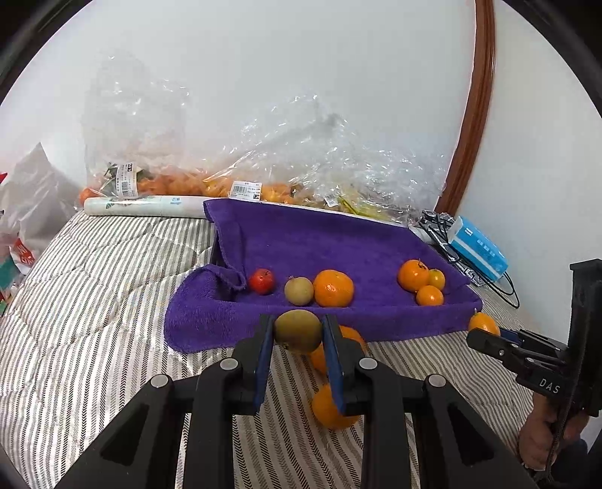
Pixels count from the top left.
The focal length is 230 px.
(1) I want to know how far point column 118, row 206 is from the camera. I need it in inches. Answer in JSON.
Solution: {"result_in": 10.5}
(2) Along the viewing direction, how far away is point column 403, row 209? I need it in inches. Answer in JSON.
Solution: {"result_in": 15.4}
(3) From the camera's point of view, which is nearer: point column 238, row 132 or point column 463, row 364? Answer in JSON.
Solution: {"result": "point column 463, row 364"}
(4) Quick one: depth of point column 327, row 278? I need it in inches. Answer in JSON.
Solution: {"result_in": 8.6}
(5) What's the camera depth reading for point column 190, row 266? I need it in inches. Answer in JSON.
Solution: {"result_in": 9.3}
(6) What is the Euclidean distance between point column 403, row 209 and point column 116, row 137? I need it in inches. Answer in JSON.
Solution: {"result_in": 18.9}
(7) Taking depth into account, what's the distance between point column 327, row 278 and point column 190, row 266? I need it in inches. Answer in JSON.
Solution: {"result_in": 5.8}
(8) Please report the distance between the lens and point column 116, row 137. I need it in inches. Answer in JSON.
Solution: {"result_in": 7.9}
